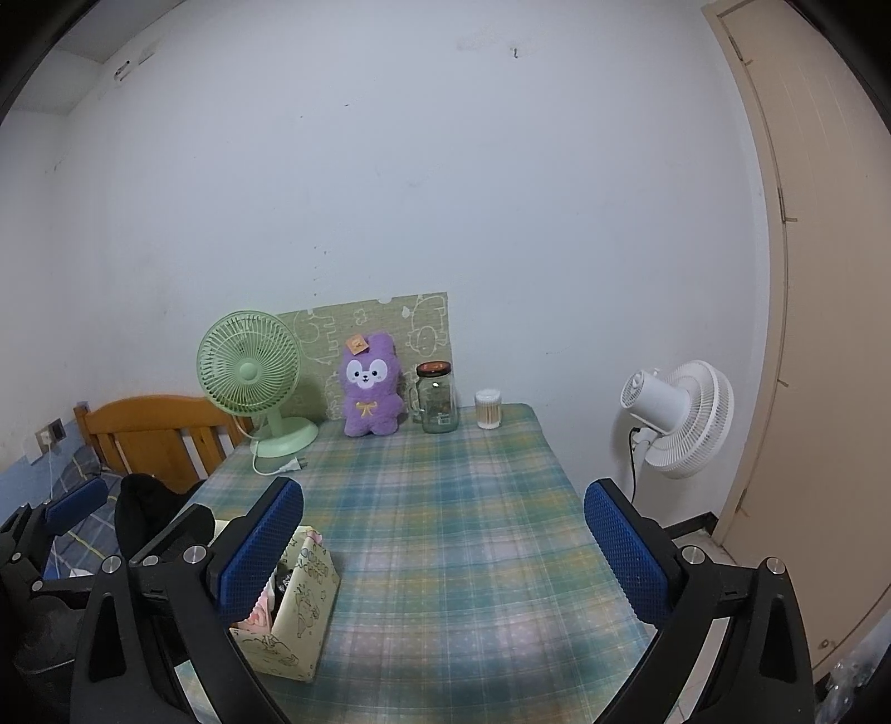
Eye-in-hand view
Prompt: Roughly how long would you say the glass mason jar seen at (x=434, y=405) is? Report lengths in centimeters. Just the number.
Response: 15.1

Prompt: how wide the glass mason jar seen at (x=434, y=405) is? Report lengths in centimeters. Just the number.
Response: 8.1

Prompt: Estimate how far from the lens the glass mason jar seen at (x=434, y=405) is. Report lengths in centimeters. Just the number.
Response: 70.9

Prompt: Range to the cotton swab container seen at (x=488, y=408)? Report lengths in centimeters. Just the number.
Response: 70.2

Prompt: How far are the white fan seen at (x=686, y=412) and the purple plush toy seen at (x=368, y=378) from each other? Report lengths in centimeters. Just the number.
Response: 71.0

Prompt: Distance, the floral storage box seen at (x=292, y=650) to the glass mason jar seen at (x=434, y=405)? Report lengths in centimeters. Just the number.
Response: 54.5

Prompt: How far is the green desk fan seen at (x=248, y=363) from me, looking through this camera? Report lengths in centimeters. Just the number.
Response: 56.4

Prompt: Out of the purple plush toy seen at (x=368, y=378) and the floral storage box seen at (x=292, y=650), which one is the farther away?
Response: purple plush toy

